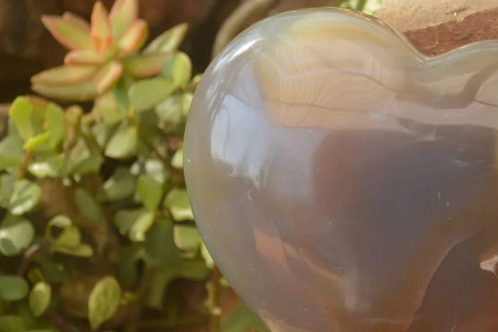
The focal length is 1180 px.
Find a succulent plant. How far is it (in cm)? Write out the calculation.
Pixel: (102, 51)
Edge pixels: (33, 84), (184, 25)
Size in the image = sqrt((184 - 33)^2 + (84 - 25)^2) = 162 px
Real size: about 5.1 cm
Distance = focal length * real size / size in the image = 1180 * 5.1 / 162 = 37.1 cm
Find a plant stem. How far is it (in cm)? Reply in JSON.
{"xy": [215, 316], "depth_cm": 38.3}
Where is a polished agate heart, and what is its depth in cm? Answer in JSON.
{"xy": [403, 195], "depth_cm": 26.5}
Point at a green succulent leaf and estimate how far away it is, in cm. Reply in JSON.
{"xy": [125, 11], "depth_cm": 37.3}
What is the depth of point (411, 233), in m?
0.266
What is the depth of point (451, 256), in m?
0.267
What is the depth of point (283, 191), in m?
0.268
